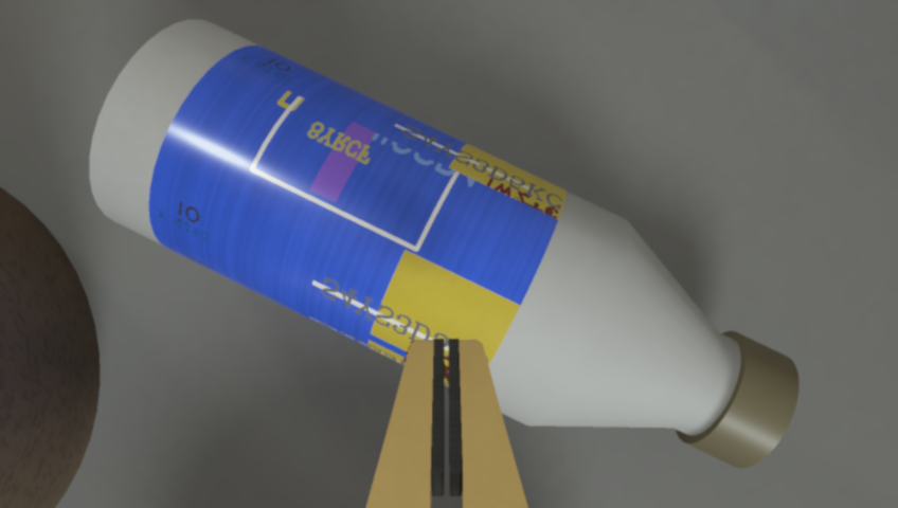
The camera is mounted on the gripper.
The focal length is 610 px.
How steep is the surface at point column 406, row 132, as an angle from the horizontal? 52°
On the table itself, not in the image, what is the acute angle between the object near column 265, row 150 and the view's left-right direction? 26°
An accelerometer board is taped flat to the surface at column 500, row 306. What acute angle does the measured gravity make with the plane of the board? 85°
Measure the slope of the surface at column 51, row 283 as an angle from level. 73°
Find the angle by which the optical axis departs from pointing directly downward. 3°
